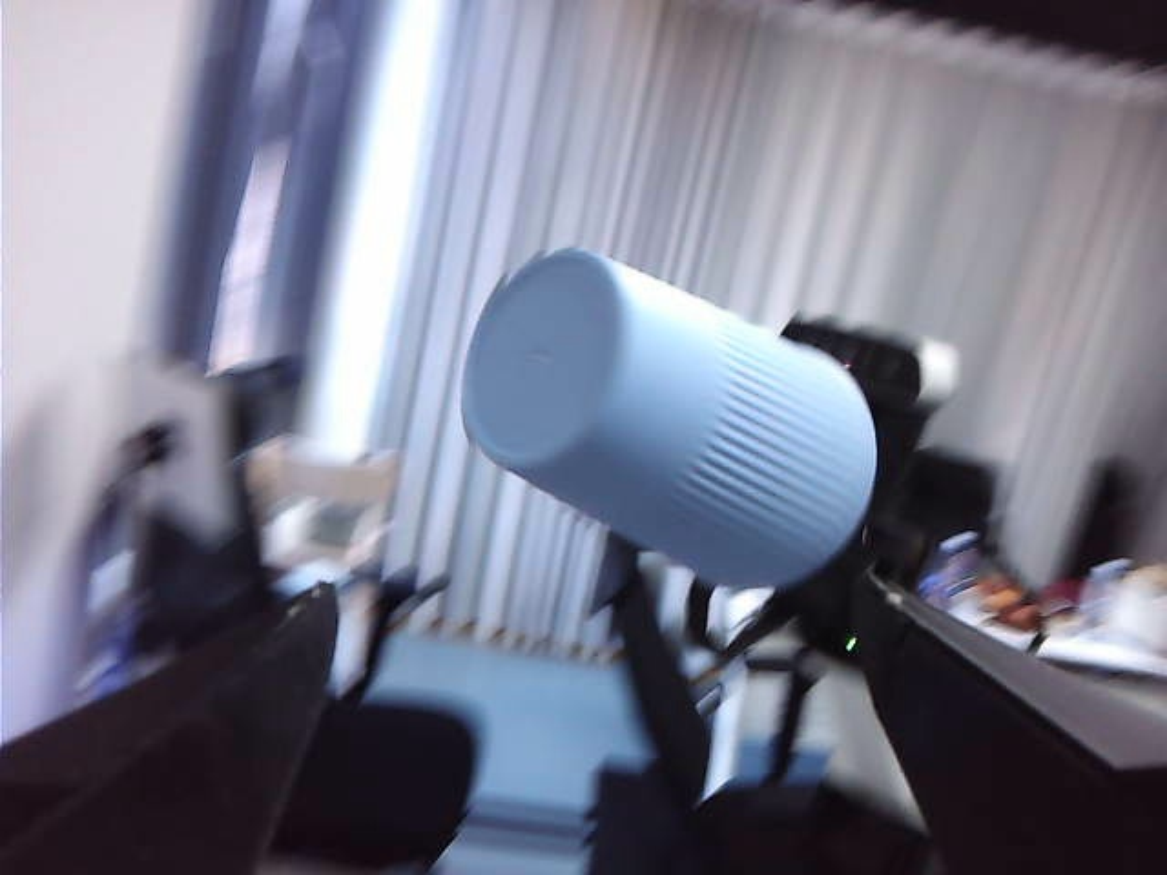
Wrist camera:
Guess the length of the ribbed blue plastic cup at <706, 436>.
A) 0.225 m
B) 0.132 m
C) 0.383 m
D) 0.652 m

B)

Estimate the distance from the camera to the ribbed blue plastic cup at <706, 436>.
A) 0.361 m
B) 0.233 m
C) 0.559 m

B)

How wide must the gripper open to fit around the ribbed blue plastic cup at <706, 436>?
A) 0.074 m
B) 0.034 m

A)

